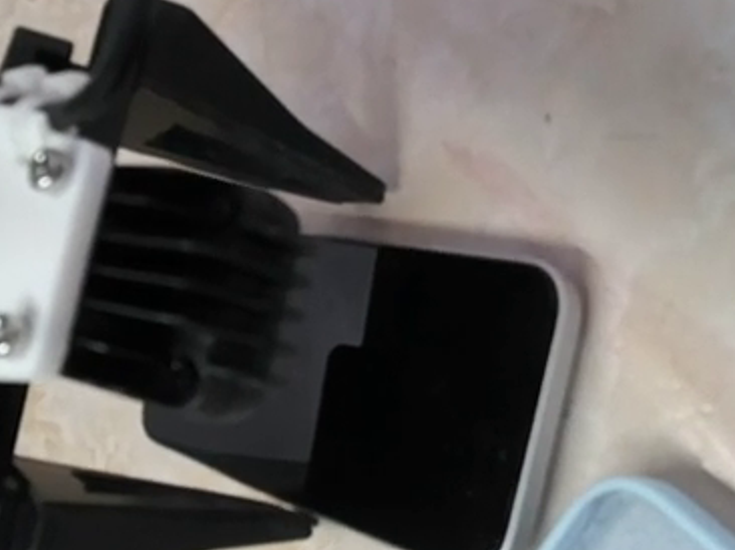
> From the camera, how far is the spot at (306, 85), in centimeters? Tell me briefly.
Depth: 30.2 centimeters.
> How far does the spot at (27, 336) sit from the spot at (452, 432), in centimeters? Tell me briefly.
Around 10.9 centimeters.
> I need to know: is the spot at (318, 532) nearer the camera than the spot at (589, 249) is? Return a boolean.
false
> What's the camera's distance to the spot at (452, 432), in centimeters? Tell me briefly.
Approximately 22.8 centimeters.
